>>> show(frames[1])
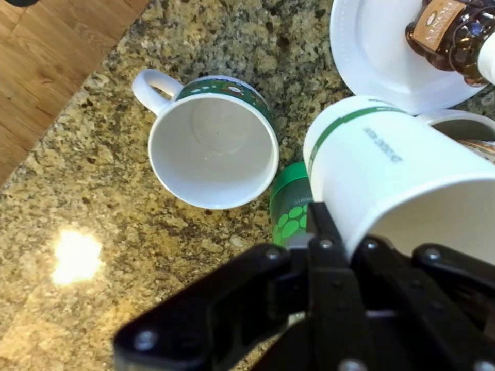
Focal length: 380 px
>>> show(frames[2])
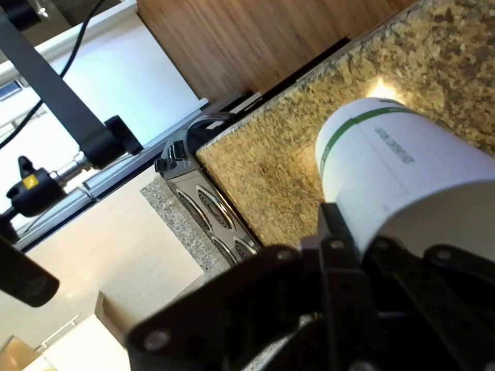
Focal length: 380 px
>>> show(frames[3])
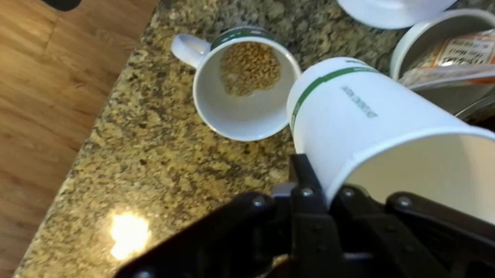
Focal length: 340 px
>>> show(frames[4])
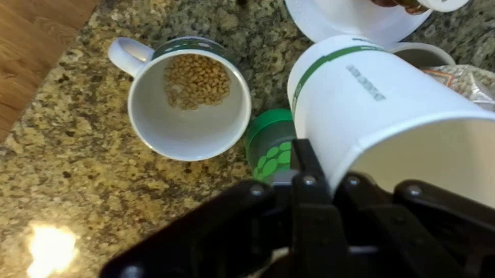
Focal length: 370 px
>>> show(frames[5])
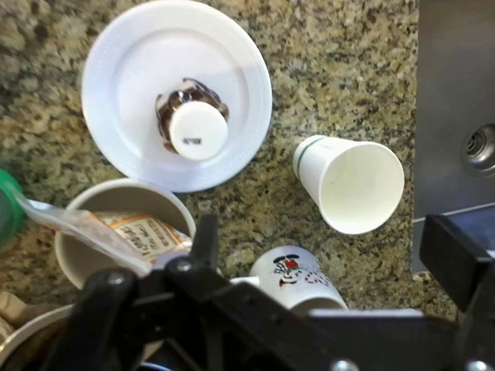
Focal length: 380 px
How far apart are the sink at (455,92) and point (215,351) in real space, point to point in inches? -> 27.7
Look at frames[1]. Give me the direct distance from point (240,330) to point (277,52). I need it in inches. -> 12.8
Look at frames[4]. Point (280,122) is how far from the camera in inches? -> 16.7
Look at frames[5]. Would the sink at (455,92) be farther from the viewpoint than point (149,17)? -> Yes.
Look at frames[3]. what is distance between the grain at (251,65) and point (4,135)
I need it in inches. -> 63.8
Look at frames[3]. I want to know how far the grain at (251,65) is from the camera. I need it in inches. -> 17.4
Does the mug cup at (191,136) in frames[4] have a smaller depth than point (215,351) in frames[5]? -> No.
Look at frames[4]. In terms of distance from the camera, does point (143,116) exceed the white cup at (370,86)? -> Yes.
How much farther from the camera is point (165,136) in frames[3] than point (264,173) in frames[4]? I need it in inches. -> 5.4
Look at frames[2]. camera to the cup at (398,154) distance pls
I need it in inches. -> 5.4
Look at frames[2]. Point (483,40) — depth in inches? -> 9.2
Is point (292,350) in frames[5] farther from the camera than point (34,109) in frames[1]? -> No.
